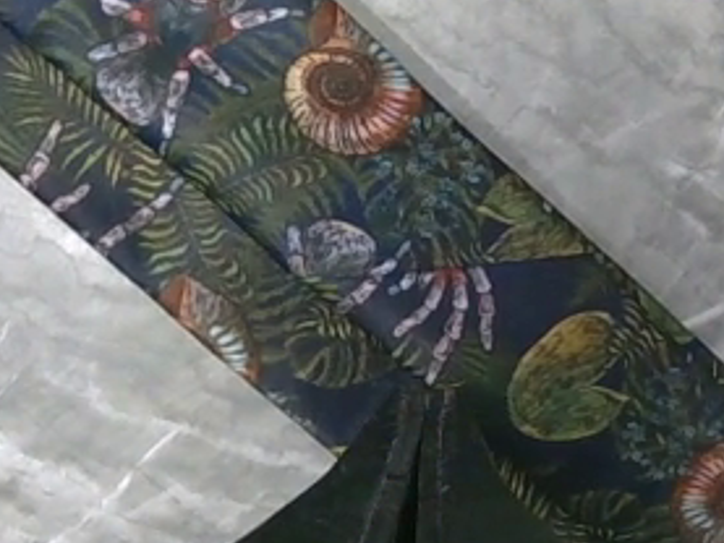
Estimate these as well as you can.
Operator: What's the camera depth reading for point (628, 191), in centimetres?
Robot: 16.2 centimetres
Operator: How far does point (37, 471) lie from the point of view of this shot, in centimetres?
Robot: 18.2 centimetres
Operator: Find the real distance, not the image one, between point (628, 191) and point (542, 264). (in centimetres)
Robot: 1.8 centimetres
